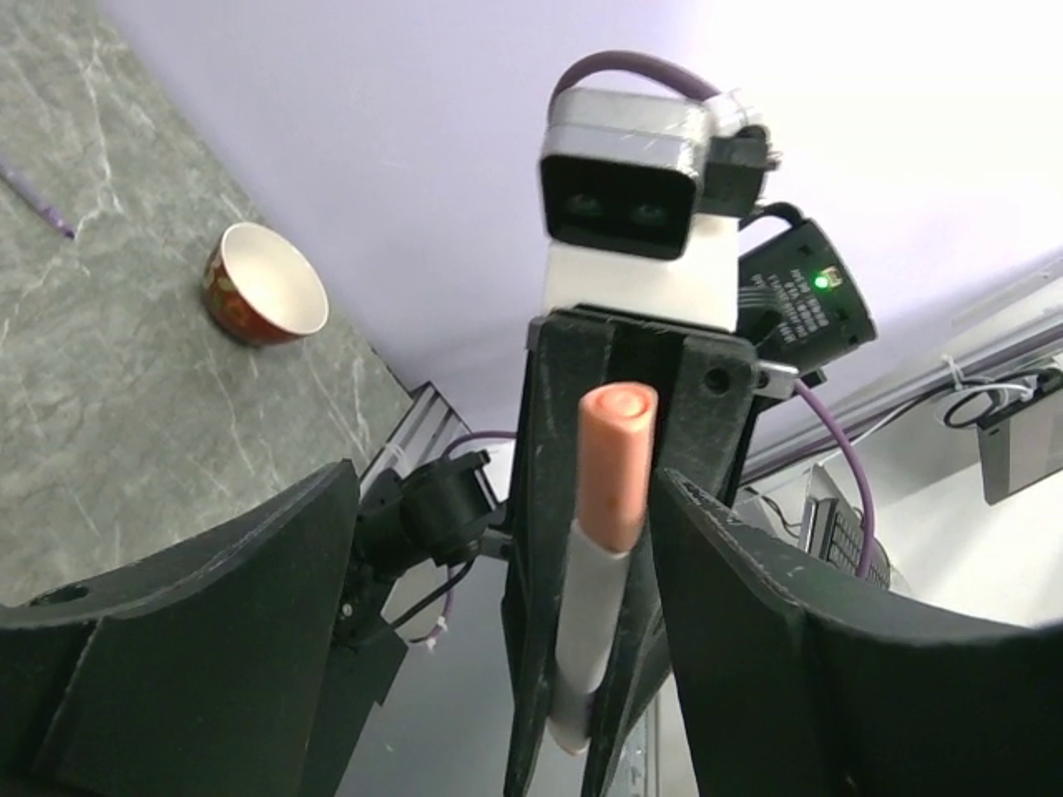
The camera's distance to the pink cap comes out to 10.6 cm.
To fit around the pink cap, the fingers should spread 1.2 cm.
